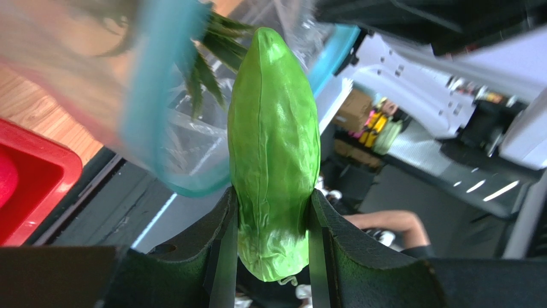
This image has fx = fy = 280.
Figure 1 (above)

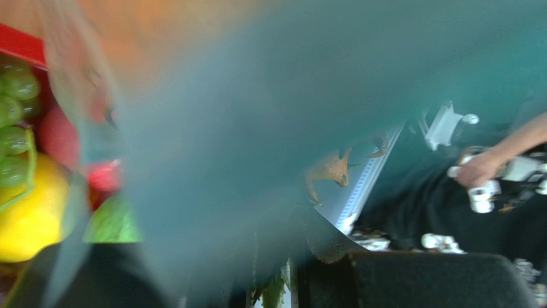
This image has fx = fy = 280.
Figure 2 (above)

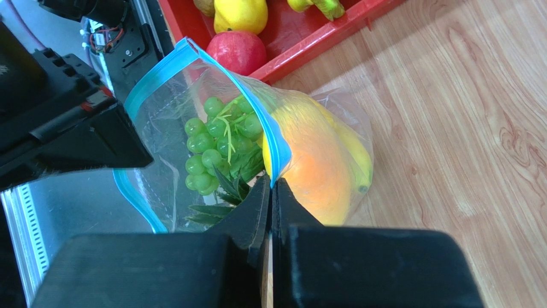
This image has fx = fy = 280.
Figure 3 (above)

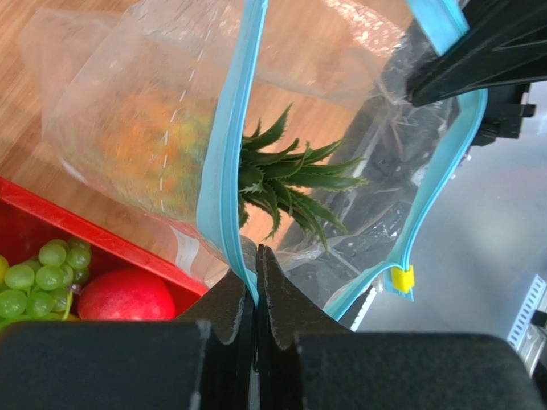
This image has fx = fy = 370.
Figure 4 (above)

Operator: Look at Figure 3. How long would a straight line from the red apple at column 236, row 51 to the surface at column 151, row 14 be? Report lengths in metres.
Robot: 0.27 m
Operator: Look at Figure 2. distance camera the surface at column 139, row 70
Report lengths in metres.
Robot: 0.13 m
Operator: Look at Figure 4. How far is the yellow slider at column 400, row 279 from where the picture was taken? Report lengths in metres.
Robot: 0.20 m
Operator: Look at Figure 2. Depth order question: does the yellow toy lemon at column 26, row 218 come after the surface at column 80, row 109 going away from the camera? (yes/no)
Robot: yes
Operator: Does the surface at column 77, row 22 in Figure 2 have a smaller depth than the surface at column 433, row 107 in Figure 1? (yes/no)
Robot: yes
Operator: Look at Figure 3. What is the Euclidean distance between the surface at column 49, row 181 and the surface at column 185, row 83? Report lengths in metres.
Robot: 0.62 m
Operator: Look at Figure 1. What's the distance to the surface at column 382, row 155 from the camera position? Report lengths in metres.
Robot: 3.80 m
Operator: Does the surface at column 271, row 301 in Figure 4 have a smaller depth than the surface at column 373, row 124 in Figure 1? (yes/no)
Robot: yes
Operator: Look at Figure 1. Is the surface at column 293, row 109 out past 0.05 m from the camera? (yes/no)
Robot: yes
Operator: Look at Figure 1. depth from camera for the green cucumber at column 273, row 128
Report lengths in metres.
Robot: 0.11 m
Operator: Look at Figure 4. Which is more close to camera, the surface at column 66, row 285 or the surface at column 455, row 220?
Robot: the surface at column 66, row 285
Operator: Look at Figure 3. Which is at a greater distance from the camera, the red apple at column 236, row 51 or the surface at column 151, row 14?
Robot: the surface at column 151, row 14
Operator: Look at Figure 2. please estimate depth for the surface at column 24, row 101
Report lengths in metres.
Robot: 0.17 m
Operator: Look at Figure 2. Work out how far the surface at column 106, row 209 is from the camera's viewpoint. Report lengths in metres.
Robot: 0.21 m
